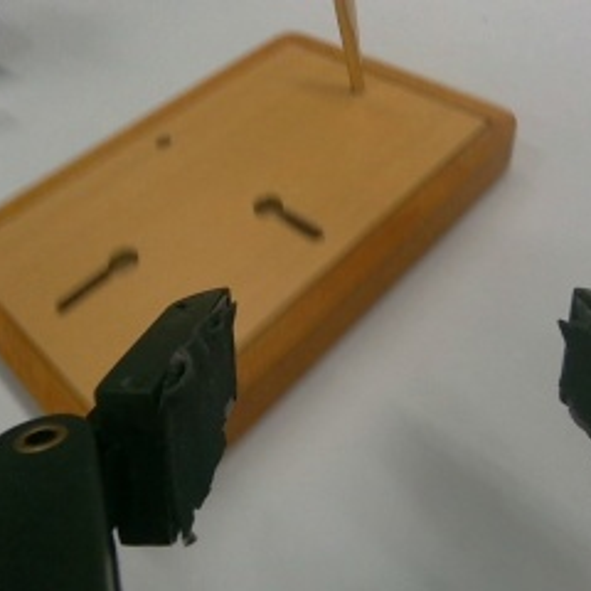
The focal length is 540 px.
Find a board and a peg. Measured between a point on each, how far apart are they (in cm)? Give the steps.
Board: at (225, 210), depth ≈ 17.1 cm
Peg: at (348, 48), depth ≈ 19.7 cm
Gap in the image plane ≈ 7.5 cm
Depth gap = 19.7 − 17.1 = 2.6 cm
Straight-line distance = √(gap in the image plane² + depth gap²) = √(7.5² + 2.6²) = 7.9 cm
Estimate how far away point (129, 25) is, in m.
0.302
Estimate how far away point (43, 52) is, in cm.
29.0
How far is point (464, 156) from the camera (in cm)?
17.7
